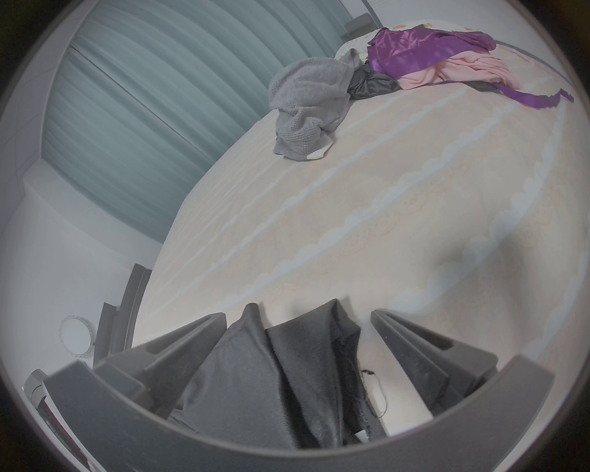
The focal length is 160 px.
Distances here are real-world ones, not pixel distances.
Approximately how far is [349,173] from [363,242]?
8.6 centimetres

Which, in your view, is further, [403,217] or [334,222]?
[334,222]

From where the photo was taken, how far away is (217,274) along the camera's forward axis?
0.748 feet

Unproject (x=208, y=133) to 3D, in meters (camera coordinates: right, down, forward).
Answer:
(-0.693, -0.827, 1.049)

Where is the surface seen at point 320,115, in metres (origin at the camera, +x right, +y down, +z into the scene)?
(0.041, -0.188, 0.211)

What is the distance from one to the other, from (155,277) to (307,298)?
31.22 inches

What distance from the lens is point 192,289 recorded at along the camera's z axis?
262 millimetres

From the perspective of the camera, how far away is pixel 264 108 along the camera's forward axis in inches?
38.82

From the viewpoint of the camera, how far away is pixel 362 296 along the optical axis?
0.327 feet

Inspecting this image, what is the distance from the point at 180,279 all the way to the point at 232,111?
1.23 metres

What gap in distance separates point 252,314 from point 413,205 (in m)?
0.17

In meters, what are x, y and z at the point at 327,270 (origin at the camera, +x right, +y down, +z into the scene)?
(0.027, 0.028, 0.125)

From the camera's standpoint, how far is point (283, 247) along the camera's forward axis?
16.9 cm

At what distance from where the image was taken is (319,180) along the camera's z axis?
187 millimetres

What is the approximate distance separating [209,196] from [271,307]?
524 millimetres

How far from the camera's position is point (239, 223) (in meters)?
0.26

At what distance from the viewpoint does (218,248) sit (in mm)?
267

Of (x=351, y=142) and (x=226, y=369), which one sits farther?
(x=351, y=142)

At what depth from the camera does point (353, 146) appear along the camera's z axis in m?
0.18

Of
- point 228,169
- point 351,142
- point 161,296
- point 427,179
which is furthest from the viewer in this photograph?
point 228,169

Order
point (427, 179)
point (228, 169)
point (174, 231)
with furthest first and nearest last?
1. point (174, 231)
2. point (228, 169)
3. point (427, 179)

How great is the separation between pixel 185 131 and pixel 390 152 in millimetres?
1504

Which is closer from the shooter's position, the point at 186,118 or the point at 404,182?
the point at 404,182
